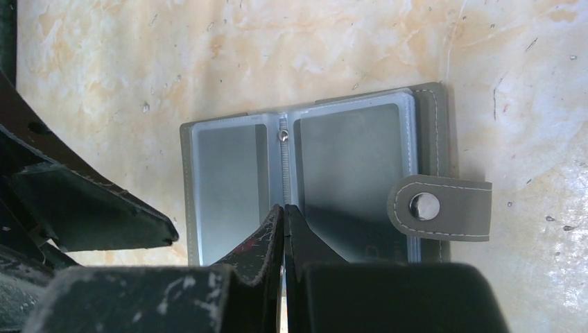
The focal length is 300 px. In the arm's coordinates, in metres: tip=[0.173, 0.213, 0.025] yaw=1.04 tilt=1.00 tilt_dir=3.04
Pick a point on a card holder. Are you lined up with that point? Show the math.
Card holder: at (347, 159)
Spot straight below the gripper: (301, 206)
Gap right in the image ≈ 0.030 m
Gap up in the image ≈ 0.024 m
Image right, in the arm's axes = (cos(yaw), sin(yaw)) = (cos(1.04), sin(1.04)) = (0.506, 0.862)
Image up, in the arm's axes = (-sin(yaw), cos(yaw)) = (-0.862, 0.506)
Move = gap right * image right + gap up * image up = 0.030 * (0.506, 0.862) + 0.024 * (-0.862, 0.506) = (-0.006, 0.038) m
New position = tip + move = (0.173, 0.213) + (-0.006, 0.038) = (0.167, 0.251) m
Distance to move = sqrt((-0.006)^2 + 0.038^2) = 0.038 m
Lined up (within 0.02 m)? 0.038 >= 0.02, so no
